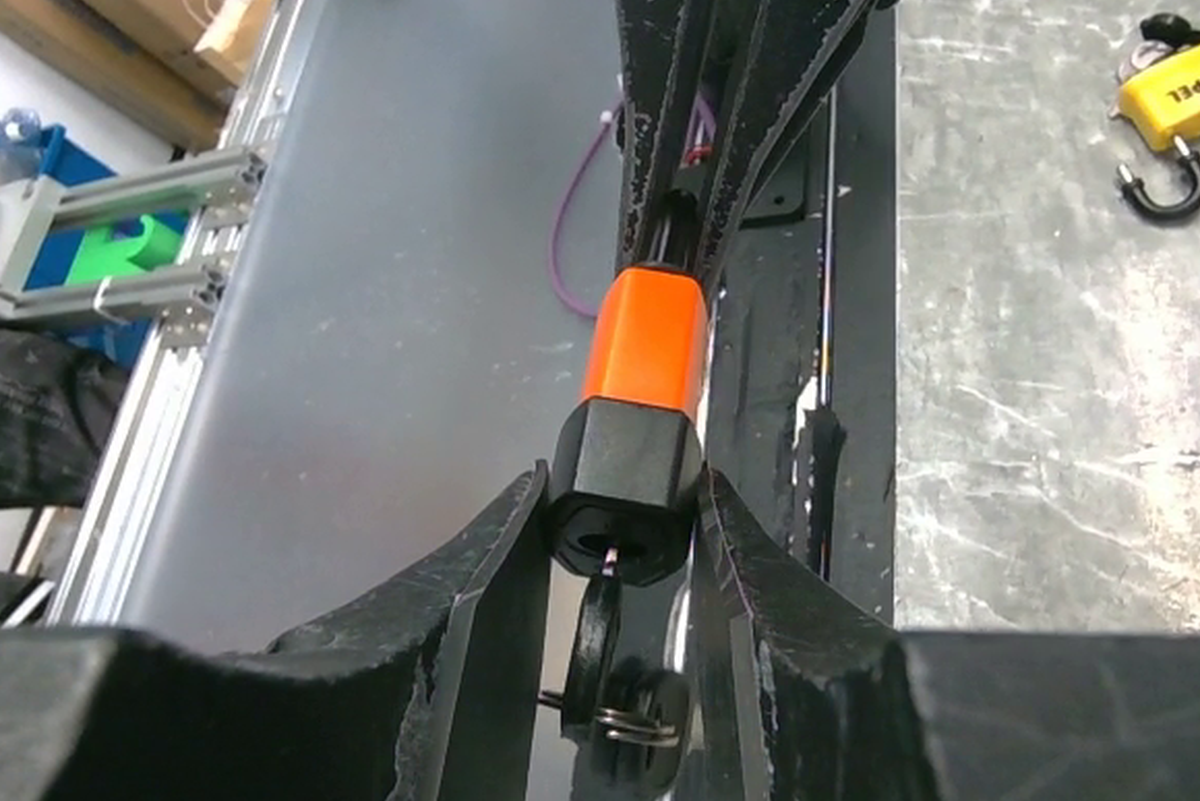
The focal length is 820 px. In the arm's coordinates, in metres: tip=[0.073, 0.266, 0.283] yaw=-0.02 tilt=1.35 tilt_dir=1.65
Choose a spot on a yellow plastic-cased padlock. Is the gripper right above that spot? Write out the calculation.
Yellow plastic-cased padlock: pixel (1194, 92)
Going straight down, the gripper lands at: (621, 487)
Offset right in the image ≈ 0.189 m
Offset up in the image ≈ 0.257 m
Image right, in the arm's axes = (cos(yaw), sin(yaw)) = (cos(-0.02), sin(-0.02)) = (1.000, -0.020)
Image up, in the arm's axes = (-sin(yaw), cos(yaw)) = (0.020, 1.000)
Move = offset right · image right + offset up · image up = 0.189 · (1.000, -0.020) + 0.257 · (0.020, 1.000) = (0.194, 0.253) m
Goal = tip + move = (0.073, 0.266) + (0.194, 0.253) = (0.267, 0.519) m
Length of the move = √(0.194² + 0.253²) = 0.319 m
Lined up (within 0.02 m)? 0.319 ≥ 0.02, so no
